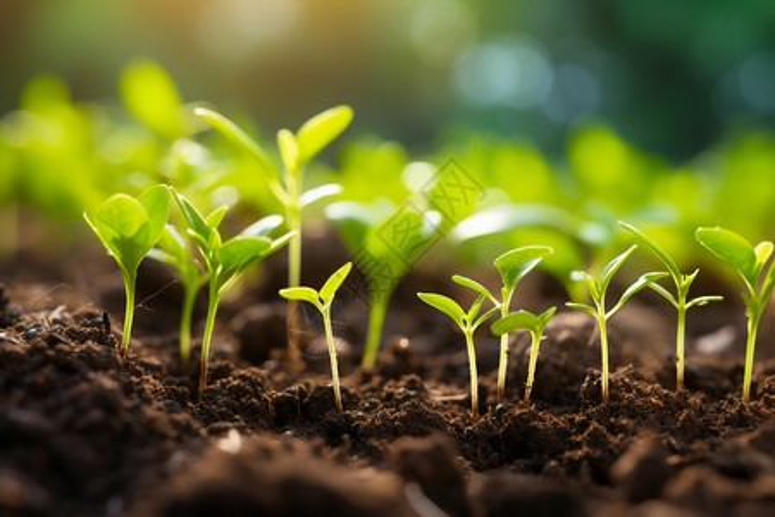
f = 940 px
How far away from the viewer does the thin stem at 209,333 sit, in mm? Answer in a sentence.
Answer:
The thin stem at 209,333 has a depth from the camera of 269 millimeters.
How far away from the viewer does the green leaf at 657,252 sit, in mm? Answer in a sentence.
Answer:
The green leaf at 657,252 has a depth from the camera of 257 millimeters.
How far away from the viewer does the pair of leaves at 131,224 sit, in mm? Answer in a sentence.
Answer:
The pair of leaves at 131,224 has a depth from the camera of 254 millimeters.
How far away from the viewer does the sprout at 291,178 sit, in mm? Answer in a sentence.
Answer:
The sprout at 291,178 has a depth from the camera of 313 millimeters.
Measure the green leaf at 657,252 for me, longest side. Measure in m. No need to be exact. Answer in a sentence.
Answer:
Measured along its longest side, the green leaf at 657,252 is about 0.02 meters.
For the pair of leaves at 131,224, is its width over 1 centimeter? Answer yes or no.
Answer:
Yes.
